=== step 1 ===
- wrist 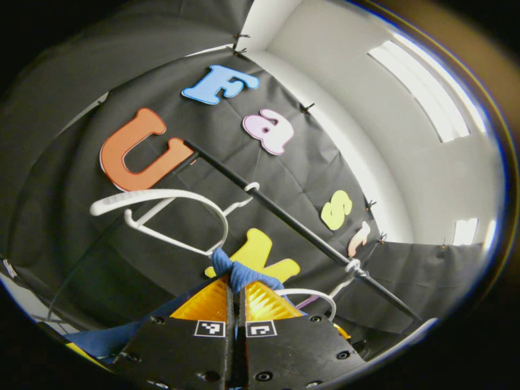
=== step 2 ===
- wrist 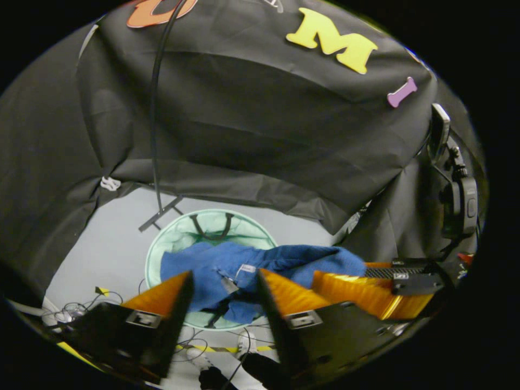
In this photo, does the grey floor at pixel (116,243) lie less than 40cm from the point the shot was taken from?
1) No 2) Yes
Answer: 1) No
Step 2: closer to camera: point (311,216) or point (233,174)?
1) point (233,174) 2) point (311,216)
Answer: 1) point (233,174)
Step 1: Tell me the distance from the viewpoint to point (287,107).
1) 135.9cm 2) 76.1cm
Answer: 2) 76.1cm
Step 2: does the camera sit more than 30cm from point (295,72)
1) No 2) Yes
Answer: 2) Yes
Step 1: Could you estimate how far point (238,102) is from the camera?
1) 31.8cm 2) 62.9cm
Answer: 2) 62.9cm
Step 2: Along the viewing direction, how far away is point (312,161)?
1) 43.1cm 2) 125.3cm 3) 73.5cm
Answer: 3) 73.5cm
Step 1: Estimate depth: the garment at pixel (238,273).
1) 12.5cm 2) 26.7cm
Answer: 1) 12.5cm
